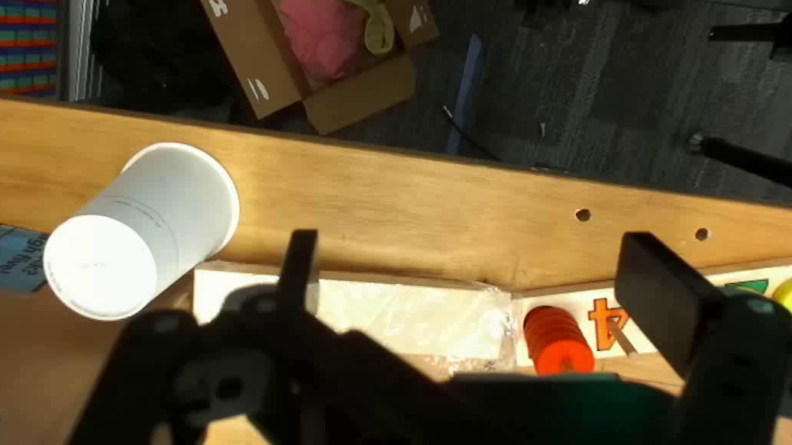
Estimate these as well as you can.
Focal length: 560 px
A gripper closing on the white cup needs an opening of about 6 centimetres.
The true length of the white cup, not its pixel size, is 13 centimetres.
